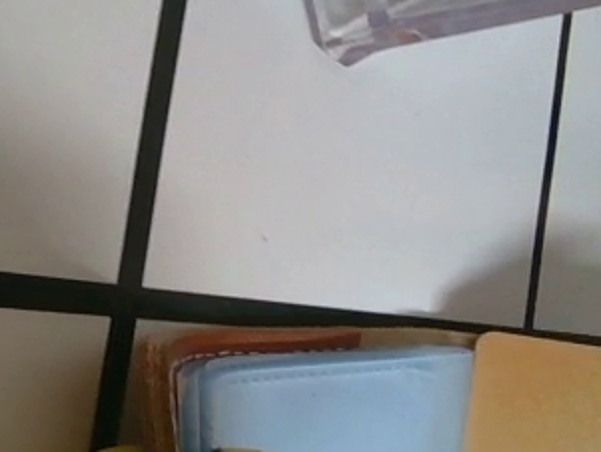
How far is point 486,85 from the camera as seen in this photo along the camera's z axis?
151 mm

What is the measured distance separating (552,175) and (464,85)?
3.7 cm

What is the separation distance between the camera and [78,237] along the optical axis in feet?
0.293

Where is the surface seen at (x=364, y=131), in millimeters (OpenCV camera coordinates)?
(10, -15, 126)

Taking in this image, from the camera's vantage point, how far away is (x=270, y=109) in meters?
0.111

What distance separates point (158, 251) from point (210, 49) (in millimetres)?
27

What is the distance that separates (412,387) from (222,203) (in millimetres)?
46

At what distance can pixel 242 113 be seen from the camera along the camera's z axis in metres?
0.107

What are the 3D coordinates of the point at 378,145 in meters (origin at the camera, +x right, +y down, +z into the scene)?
(0.012, -0.013, 0.129)

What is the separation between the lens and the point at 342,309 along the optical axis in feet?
0.412

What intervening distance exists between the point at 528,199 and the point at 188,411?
0.094m

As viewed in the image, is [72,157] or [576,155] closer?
[72,157]

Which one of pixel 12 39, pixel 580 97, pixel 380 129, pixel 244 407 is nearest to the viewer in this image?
pixel 12 39

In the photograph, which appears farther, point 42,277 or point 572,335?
point 572,335

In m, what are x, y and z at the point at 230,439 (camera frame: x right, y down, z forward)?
(-0.009, 0.028, 0.104)

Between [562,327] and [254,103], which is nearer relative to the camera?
[254,103]

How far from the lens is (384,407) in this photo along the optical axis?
0.125 meters

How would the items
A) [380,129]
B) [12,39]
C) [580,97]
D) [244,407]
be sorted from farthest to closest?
[580,97] > [380,129] > [244,407] > [12,39]

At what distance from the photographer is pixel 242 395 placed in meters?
0.105

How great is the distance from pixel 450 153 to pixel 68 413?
8.3 cm

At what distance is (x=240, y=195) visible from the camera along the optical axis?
0.108 meters

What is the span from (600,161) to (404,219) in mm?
72

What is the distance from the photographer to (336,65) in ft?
0.394
